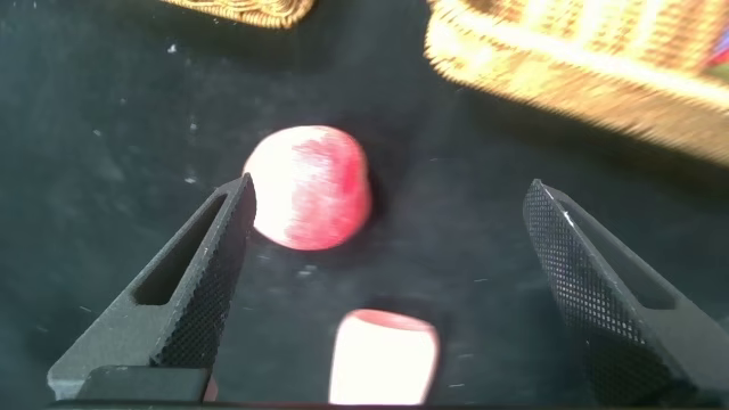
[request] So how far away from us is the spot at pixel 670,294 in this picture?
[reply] 8.1 centimetres
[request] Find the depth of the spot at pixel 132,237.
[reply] 25.6 centimetres
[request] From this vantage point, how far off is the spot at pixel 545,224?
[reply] 11.4 centimetres
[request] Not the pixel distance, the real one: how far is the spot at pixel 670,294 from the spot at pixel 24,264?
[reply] 36.6 centimetres
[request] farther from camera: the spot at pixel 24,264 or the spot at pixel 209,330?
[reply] the spot at pixel 24,264
